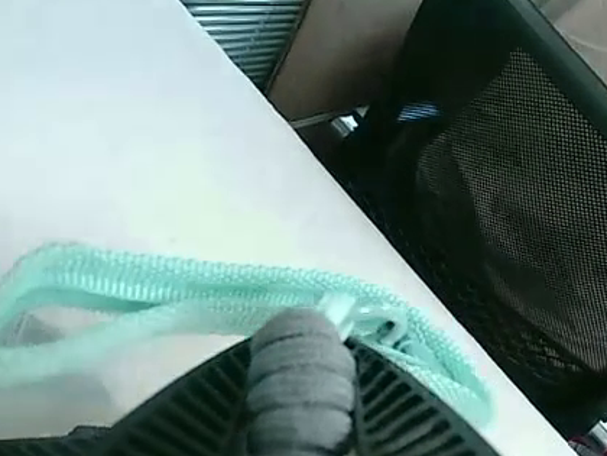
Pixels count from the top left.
Along the viewing direction, how far away is point (172, 122)? No need to be exact. Reply in plain English. -> Looks like 0.51 m.
the dark ribbed cylinder at (296, 390) further than 0.23 m from cam
Write 1 for yes and 0 for no. -> 0
Given point (236, 141) and point (474, 287), return the one closer to the camera. Reply in plain English. -> Point (236, 141) is nearer.
Which is the more faraway one, point (314, 216) or point (59, 167)? Reply in plain English. -> Point (314, 216), it's more distant.
Length of the straight line joining the dark ribbed cylinder at (296, 390) and point (474, 287)? No need to be exact. Reply in plain English. -> approx 0.67 m
Check which of point (211, 80) and point (531, 332) is farther from the camera. Reply in plain English. -> Point (531, 332) is further away.
How long would a straight line from point (236, 141) to point (531, 332) be? No need to be exact. Reply in plain English. -> 0.41 m or so.
